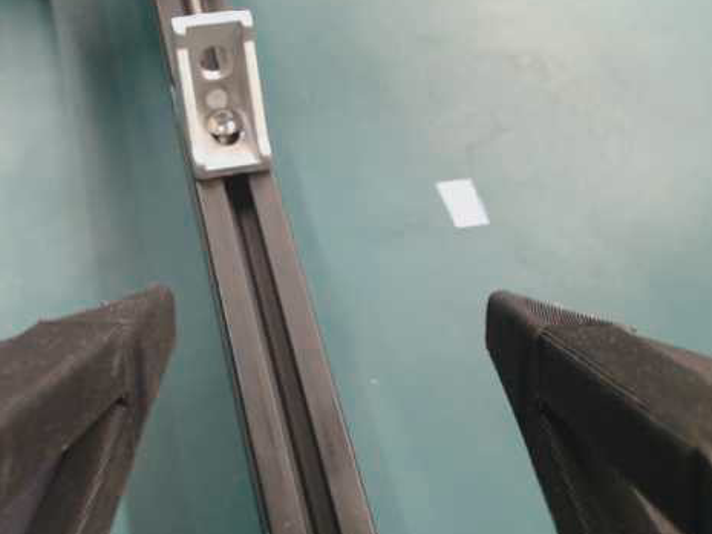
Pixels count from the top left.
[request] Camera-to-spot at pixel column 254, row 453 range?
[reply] 19.0 centimeters.
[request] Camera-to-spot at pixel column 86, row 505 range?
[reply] 13.2 centimeters.
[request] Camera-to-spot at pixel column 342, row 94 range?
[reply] 30.8 centimeters.
